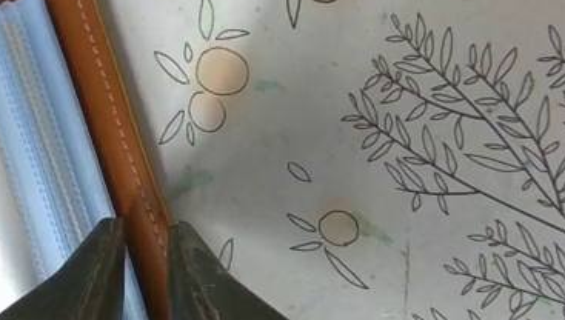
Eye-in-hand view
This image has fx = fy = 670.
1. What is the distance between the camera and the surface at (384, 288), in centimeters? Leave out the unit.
14.7
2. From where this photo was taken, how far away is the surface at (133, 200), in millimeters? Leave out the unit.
155
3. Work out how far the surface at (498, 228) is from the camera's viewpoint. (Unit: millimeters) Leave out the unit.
139
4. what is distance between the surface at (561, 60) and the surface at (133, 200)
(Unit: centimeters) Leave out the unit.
9.2
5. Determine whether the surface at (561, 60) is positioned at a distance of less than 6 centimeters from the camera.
nope
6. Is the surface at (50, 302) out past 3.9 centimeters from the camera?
yep
